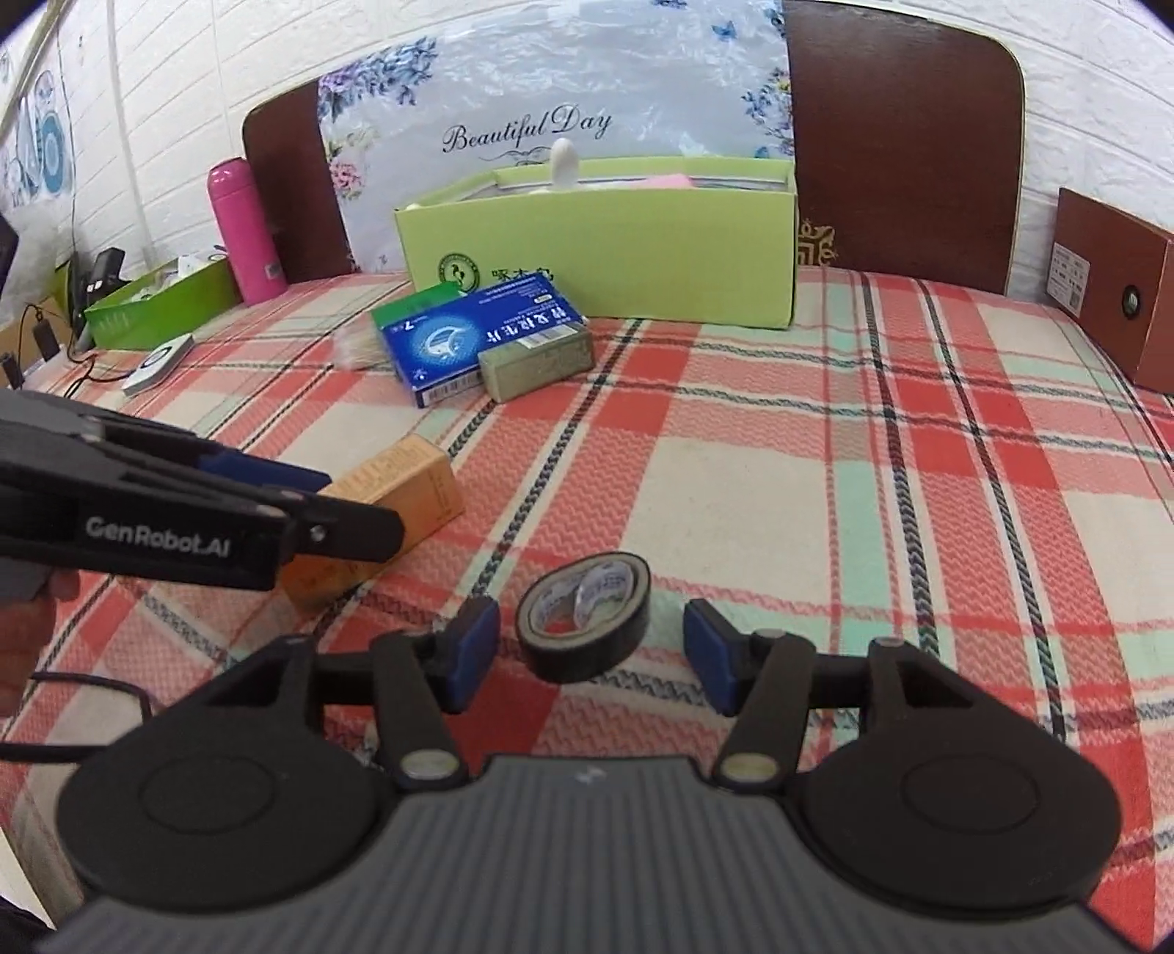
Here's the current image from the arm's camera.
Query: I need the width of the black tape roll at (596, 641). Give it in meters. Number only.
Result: 0.037
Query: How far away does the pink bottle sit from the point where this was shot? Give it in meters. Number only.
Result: 0.489
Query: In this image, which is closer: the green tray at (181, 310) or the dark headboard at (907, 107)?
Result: dark headboard
